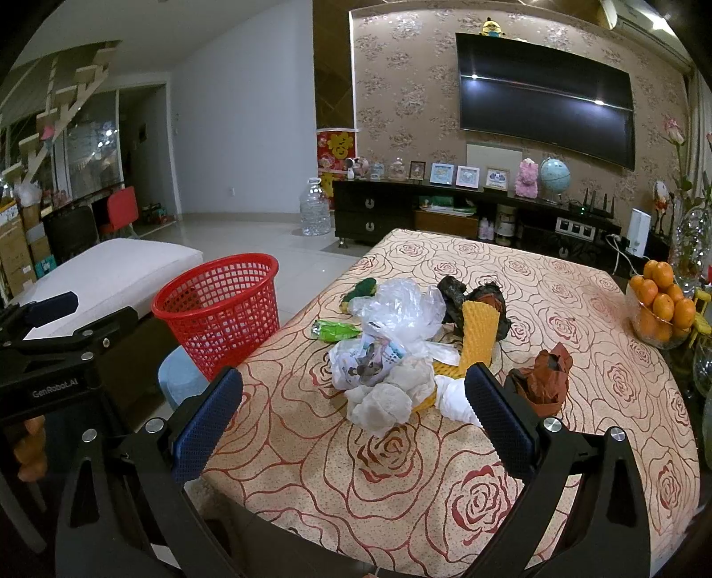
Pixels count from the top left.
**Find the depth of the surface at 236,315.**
The surface at 236,315 appears at a camera distance of 31.8 centimetres.

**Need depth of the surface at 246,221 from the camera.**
The surface at 246,221 lies at roughly 258.4 centimetres from the camera.

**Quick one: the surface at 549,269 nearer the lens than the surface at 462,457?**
No.

